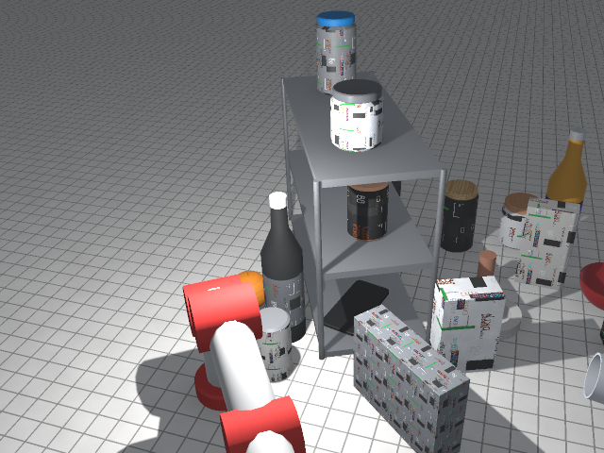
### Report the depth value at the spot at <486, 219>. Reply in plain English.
The picture puts the spot at <486, 219> at a depth of 153.2 cm.

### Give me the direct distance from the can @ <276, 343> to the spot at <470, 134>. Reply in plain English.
The straight-line distance between the can @ <276, 343> and the spot at <470, 134> is 121.3 cm.

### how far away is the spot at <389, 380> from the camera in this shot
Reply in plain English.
From where the picture was taken, the spot at <389, 380> is about 95.6 cm away.

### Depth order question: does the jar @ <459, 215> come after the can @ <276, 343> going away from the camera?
yes

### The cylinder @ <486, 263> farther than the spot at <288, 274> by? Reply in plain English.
From the camera, the cylinder @ <486, 263> is more distant than the spot at <288, 274> by 17.0 cm.

